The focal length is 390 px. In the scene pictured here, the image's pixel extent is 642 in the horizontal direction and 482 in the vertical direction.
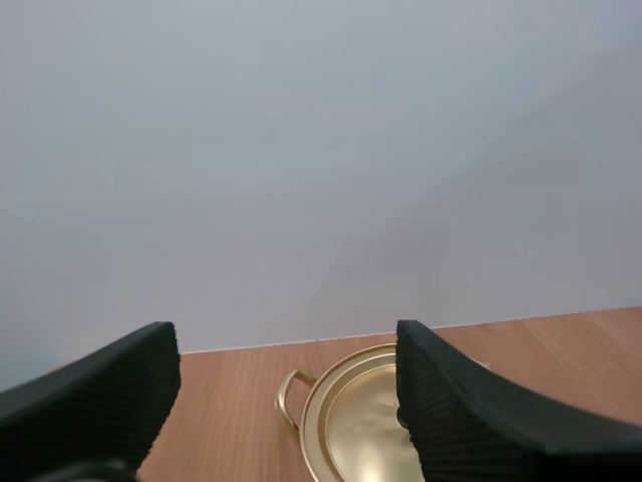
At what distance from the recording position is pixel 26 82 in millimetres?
340

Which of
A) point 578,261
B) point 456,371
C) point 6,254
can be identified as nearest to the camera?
point 456,371

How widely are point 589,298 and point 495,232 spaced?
0.170 m

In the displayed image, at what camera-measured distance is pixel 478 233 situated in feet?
1.454

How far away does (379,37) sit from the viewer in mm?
346

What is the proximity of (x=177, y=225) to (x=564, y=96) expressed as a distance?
1.363 feet

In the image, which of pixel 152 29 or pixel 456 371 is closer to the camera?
pixel 456 371

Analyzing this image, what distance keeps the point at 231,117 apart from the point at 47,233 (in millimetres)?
235

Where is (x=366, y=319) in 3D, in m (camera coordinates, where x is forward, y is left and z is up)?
(0.487, -0.048, -0.099)

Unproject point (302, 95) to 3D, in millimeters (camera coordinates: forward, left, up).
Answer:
(364, 24, 135)

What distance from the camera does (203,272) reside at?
17.41 inches

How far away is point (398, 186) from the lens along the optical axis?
16.25 inches

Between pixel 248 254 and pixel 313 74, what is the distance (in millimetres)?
201

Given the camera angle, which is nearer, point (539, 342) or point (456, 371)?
point (456, 371)

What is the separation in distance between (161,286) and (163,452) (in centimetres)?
17.2

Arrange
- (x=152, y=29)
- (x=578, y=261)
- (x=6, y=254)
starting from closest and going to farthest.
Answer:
(x=152, y=29) < (x=6, y=254) < (x=578, y=261)

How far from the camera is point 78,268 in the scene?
0.429 meters

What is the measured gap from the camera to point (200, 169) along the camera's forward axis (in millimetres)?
388

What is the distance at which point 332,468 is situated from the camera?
0.872 feet

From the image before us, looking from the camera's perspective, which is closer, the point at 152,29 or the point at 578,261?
the point at 152,29

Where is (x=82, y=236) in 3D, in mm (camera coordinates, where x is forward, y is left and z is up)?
(411, 261, 4)

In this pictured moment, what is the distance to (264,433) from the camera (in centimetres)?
37.3

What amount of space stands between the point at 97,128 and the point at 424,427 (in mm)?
390
